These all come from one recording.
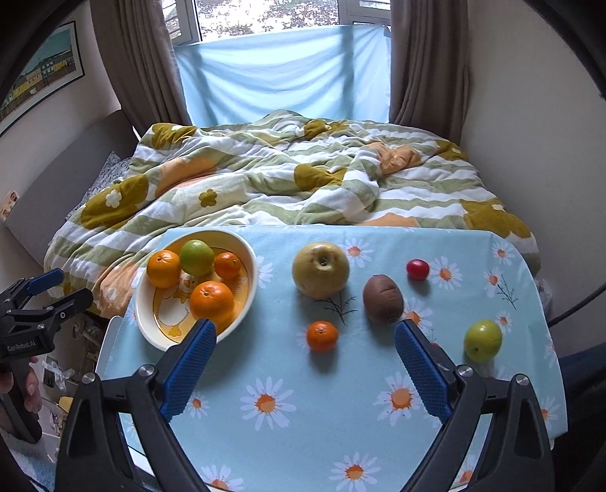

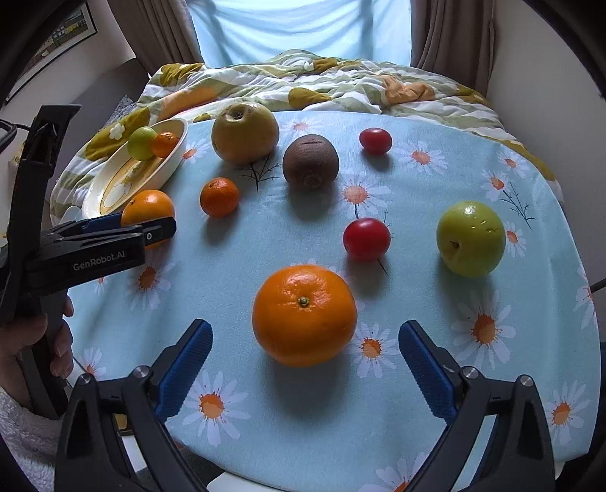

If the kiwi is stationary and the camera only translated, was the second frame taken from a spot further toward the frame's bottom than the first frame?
yes
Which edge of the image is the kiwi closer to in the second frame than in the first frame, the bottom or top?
top
